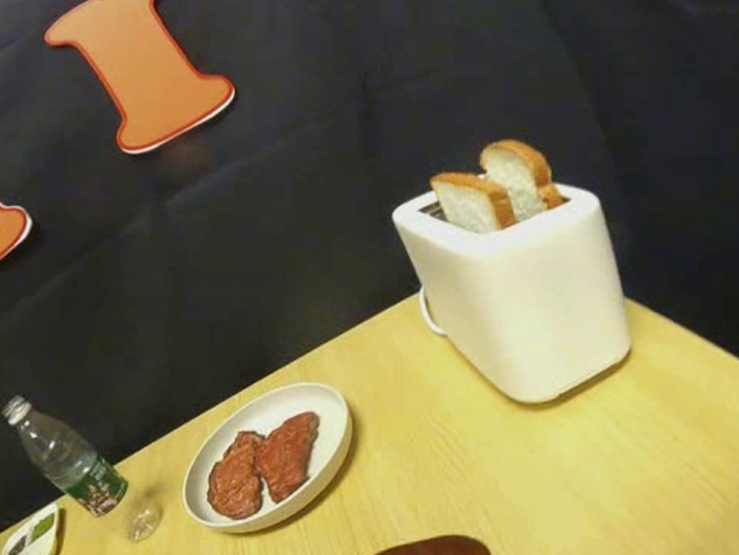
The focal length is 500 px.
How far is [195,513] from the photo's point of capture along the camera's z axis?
396 millimetres

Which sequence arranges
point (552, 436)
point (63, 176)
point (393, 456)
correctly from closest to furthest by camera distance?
point (552, 436), point (393, 456), point (63, 176)

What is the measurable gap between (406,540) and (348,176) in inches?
19.86

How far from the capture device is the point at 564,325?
331 mm

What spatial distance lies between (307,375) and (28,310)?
16.44 inches

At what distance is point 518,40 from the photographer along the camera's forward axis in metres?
0.623

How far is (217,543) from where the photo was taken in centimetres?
37.8

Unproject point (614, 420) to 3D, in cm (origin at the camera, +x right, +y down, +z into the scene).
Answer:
(18.4, 11.0, 31.6)

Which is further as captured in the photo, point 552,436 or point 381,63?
point 381,63

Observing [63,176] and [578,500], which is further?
[63,176]

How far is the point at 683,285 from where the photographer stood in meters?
0.625

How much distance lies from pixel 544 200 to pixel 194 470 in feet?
1.500

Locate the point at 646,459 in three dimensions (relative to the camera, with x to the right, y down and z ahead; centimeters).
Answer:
(18.8, 12.6, 26.8)

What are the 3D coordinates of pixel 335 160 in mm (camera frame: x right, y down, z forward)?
(-43, -178, 634)

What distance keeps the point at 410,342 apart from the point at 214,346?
28.2 cm

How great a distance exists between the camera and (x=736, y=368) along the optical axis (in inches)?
11.67

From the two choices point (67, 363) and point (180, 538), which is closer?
point (180, 538)

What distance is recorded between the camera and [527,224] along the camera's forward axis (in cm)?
31.6

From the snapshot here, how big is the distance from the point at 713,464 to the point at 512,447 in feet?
0.511

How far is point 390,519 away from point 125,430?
0.516 metres

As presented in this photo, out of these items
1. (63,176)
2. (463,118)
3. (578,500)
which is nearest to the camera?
(578,500)

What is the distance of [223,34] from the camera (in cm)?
55.2

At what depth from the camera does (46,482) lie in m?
0.634
